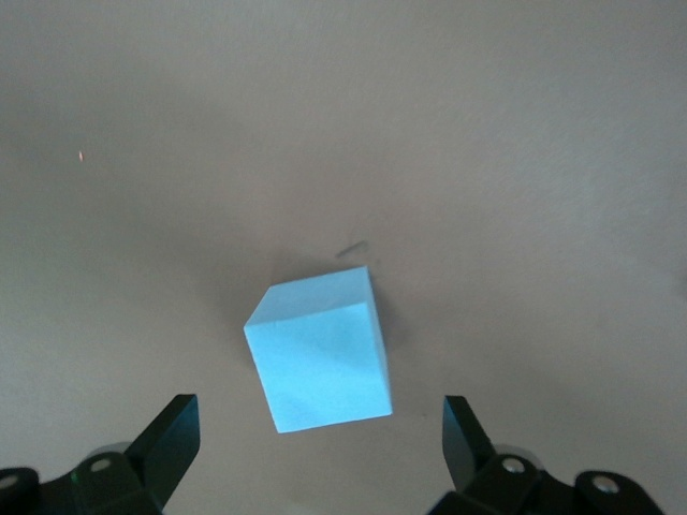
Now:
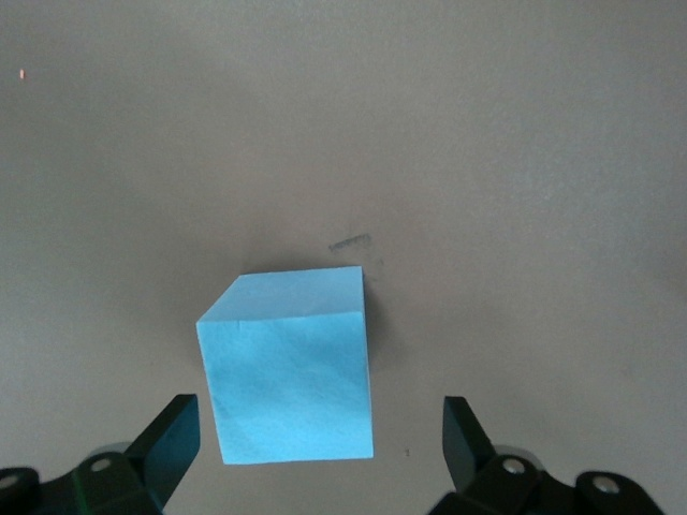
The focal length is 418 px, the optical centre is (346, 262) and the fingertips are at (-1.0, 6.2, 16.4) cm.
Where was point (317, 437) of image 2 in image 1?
[346, 403]
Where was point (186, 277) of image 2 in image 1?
[229, 292]
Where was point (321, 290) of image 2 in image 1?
[335, 290]
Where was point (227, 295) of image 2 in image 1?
[262, 303]
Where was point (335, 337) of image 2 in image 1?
[348, 325]
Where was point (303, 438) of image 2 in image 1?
[336, 405]
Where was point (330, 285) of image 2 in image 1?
[341, 285]
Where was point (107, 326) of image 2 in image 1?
[173, 337]
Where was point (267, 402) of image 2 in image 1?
[304, 381]
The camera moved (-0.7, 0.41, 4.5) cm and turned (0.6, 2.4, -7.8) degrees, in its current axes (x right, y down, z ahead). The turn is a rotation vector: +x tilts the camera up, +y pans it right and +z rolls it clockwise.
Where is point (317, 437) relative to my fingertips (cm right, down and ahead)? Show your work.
In image 1: (346, 403)
Lens distortion: small
With the camera's turn undone = (346, 403) rotated by (-0.6, -2.4, 7.8) degrees = (309, 406)
Shift in y = 406 - 437 = -31 px
Pixels from centre = 406 - 262 = 144 px
Depth = (focal length * move down - pixels from centre * move ahead) / shift = (418 * 0.41 - 144 * 4.5) / (-31) = (171.38 - 648) / (-31) = -476.62 / (-31) = 15.4 cm
Right of the camera = (x - centre x) * depth / focal length = (317 - 346) * 15.4 / 418 = -1.1 cm
Down from the camera = (y - centre y) * depth / focal length = (437 - 262) * 15.4 / 418 = 6.4 cm
From the fingertips = (right, down, depth) - fingertips = (-1.1, 6.4, 15.4) - (-1.0, 6.2, 16.4) = (-0.1, 0.2, -1.0) cm
If I closed now, would that point be between the fingertips? yes
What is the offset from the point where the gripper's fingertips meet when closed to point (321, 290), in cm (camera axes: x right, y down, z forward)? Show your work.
In image 1: (335, 290)
Lens distortion: small
With the camera's turn undone = (335, 290) rotated by (-0.6, -2.4, 7.8) degrees = (313, 292)
Shift in x = 313 - 321 = -8 px, too small to triangulate
Estimated depth ≈ 16.8 cm
Right of the camera = (x - centre x) * depth / focal length = (321 - 346) * 16.8 / 418 = -1.0 cm
Down from the camera = (y - centre y) * depth / focal length = (290 - 262) * 16.8 / 418 = 1.1 cm
From the fingertips = (right, down, depth) - fingertips = (-1.0, 1.1, 16.8) - (-1.0, 6.2, 16.4) = (0.0, -5.1, 0.4) cm
If I closed now, would that point be between the fingertips? no
